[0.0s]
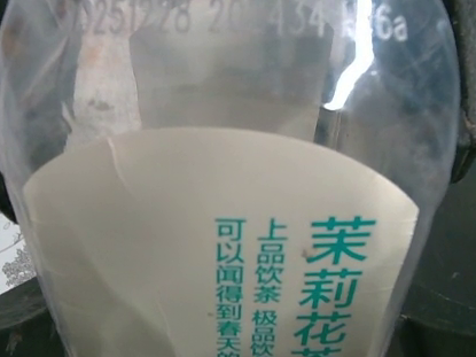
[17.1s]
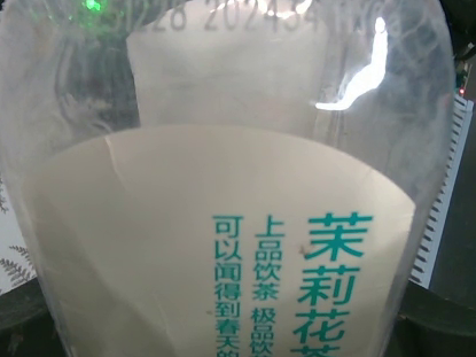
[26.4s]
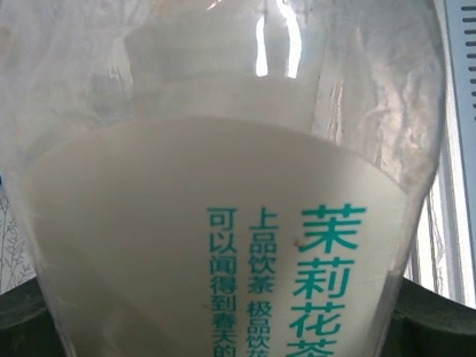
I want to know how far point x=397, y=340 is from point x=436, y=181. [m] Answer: 0.321 m
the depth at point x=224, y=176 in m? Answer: 0.041 m
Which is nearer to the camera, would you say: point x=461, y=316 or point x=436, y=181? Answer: point x=461, y=316
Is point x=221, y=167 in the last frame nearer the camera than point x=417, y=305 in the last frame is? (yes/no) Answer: yes
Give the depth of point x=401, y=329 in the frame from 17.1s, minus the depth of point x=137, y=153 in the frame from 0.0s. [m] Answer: 0.021 m
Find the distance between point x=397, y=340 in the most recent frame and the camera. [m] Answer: 0.069 m
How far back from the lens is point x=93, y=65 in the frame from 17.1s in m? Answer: 0.055 m
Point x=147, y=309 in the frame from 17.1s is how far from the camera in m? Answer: 0.062 m
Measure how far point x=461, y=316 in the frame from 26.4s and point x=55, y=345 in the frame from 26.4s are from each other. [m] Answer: 0.069 m
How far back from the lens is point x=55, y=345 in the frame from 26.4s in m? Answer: 0.076 m
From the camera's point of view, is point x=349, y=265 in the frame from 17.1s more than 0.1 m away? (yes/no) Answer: no
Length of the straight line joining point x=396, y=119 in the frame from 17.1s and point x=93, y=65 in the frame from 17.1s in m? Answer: 0.040 m
